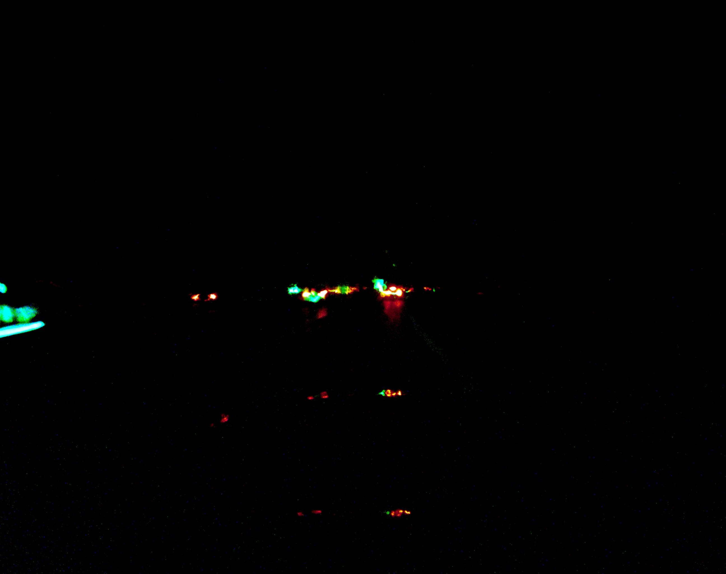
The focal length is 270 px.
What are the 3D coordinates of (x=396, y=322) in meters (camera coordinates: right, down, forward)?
(1.21, 1.55, 11.62)

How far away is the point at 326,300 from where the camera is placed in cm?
2175

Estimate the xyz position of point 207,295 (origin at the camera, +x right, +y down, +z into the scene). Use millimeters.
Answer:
(-11826, 748, 20043)

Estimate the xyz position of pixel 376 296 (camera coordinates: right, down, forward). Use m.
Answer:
(2.03, 2.78, 68.88)

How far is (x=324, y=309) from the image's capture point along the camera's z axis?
18533mm

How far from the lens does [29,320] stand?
39.5 ft

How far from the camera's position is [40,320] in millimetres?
12588

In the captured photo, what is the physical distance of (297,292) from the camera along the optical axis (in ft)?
70.8

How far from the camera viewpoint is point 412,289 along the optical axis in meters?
54.9

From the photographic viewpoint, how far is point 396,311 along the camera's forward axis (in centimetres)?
1654

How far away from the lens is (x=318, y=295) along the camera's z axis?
2159 centimetres

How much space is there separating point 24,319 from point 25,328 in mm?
958

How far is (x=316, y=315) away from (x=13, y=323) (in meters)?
12.7

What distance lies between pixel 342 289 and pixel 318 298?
33518 millimetres

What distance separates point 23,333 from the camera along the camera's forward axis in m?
9.46
